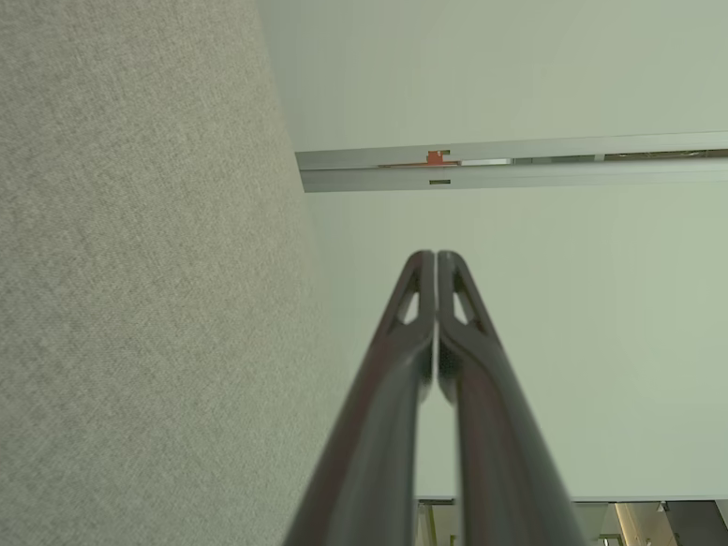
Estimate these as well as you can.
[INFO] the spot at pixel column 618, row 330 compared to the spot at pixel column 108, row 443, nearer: spot at pixel column 108, row 443
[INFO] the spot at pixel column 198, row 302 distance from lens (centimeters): 25.6
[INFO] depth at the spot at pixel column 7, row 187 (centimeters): 15.6
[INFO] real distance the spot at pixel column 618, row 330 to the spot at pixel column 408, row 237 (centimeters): 44.7
